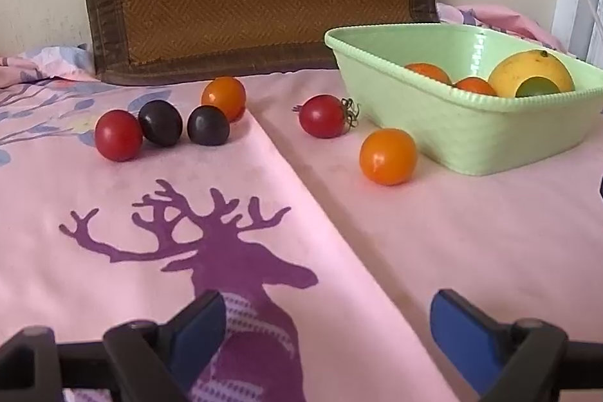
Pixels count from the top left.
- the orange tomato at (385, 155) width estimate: 3.0 centimeters
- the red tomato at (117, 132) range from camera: 25.0 centimeters
